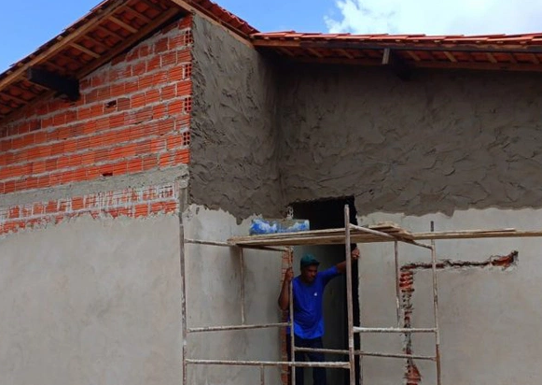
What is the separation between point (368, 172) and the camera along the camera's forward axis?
6.99 m

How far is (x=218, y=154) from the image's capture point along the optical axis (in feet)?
22.0

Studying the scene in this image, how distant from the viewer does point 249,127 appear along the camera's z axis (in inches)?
284

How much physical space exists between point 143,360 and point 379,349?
250cm

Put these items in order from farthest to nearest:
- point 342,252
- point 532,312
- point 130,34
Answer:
point 342,252 > point 130,34 > point 532,312

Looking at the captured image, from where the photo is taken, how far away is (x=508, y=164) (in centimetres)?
615

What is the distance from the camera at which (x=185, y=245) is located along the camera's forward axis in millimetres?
6101

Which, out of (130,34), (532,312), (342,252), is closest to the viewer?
(532,312)

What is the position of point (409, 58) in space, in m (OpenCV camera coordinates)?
(1.46, -1.41, 6.51)

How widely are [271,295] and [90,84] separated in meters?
3.21

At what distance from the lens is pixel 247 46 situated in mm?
7341

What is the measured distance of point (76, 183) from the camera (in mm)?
7198

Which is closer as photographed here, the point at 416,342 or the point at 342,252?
the point at 416,342

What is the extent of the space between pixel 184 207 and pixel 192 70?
144cm

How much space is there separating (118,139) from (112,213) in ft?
2.71

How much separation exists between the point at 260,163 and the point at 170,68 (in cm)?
151

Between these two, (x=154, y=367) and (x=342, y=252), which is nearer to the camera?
(x=154, y=367)

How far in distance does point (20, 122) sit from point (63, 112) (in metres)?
0.78

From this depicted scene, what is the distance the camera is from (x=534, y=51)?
559 centimetres

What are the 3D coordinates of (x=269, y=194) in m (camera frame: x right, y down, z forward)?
(-0.02, 0.03, 7.44)

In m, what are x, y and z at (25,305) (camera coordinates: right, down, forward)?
(-2.89, 1.33, 7.36)

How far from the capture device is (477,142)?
635cm

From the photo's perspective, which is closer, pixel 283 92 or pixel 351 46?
pixel 351 46
